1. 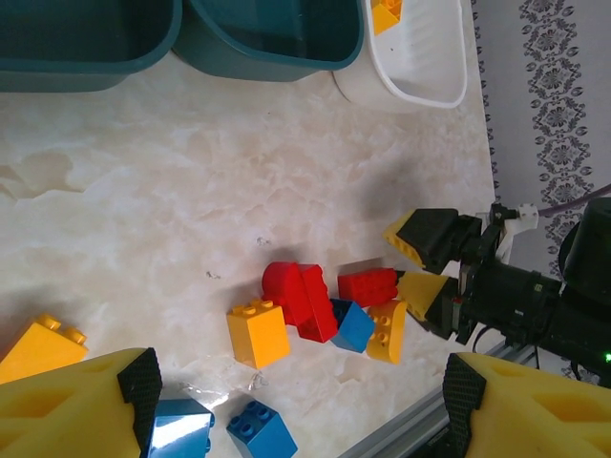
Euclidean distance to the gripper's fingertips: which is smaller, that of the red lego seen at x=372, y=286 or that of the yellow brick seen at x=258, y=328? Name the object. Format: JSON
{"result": "yellow brick"}
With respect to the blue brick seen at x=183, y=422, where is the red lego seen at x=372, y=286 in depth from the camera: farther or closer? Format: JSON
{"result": "farther"}
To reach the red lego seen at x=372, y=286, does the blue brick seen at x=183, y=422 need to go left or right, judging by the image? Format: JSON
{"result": "right"}
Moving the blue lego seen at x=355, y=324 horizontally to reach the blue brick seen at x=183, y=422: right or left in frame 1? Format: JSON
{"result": "left"}
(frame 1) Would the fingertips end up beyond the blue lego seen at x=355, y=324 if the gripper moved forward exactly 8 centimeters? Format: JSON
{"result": false}
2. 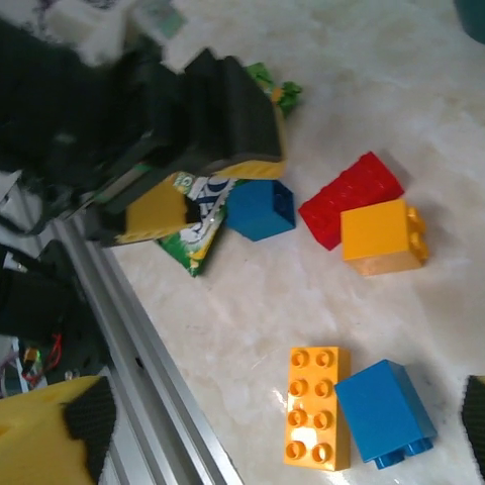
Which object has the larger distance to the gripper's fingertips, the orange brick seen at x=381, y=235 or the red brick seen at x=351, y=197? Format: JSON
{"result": "red brick"}
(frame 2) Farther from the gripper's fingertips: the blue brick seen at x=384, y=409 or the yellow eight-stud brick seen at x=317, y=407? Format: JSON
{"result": "yellow eight-stud brick"}
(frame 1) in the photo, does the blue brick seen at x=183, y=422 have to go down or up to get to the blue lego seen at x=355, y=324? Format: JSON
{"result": "up"}
